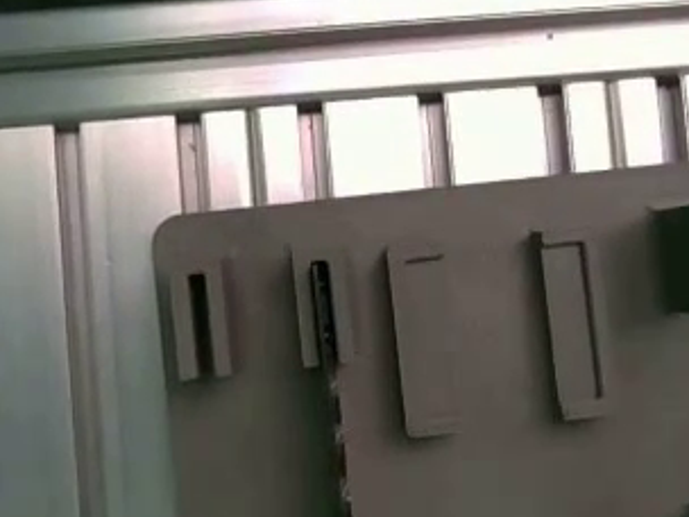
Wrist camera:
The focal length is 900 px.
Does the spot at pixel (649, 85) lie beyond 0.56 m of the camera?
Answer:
No.
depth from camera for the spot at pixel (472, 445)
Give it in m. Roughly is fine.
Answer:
Close to 0.28 m.
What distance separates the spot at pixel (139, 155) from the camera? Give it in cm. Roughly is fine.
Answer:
Close to 29 cm.
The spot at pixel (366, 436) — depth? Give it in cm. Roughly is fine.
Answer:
It's 28 cm away.
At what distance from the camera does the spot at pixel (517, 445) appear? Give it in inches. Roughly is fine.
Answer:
It's roughly 11 in from the lens.
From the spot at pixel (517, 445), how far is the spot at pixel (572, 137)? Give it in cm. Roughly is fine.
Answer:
It comes to 10 cm.
